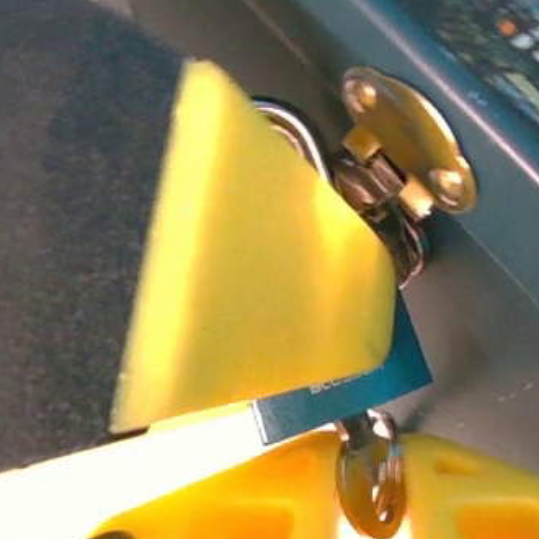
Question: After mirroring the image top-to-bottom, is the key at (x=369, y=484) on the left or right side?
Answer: Right

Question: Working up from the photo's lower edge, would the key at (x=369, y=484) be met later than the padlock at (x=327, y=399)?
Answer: No

